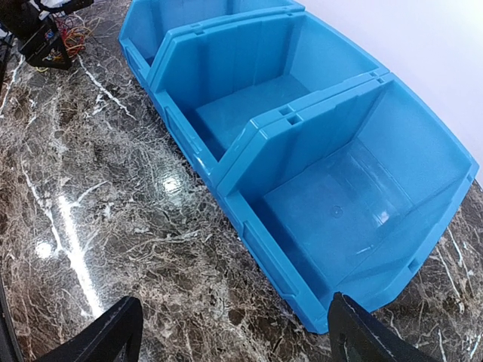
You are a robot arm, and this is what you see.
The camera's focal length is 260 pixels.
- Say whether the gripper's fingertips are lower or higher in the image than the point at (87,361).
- higher
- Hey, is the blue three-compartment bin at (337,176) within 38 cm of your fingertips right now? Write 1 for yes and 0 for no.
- 1
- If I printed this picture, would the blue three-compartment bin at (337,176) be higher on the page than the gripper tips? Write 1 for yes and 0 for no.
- 1
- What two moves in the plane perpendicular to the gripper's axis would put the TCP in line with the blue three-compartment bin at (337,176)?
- 12.5 cm right; 3.7 cm down
